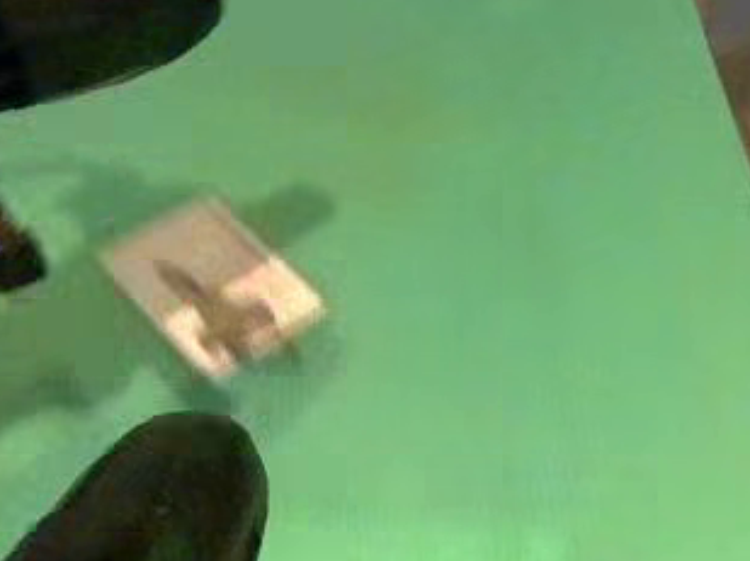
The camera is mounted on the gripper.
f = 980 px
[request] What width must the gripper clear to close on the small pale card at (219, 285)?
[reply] 5.2 cm.
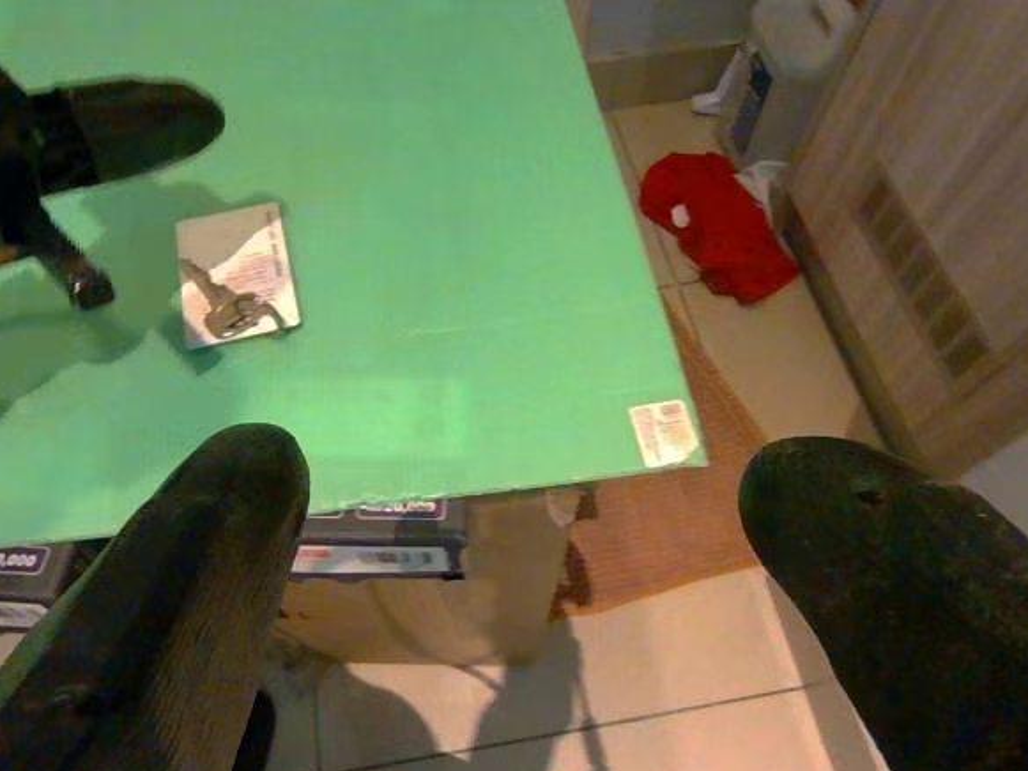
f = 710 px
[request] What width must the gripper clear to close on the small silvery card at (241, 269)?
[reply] 5.1 cm.
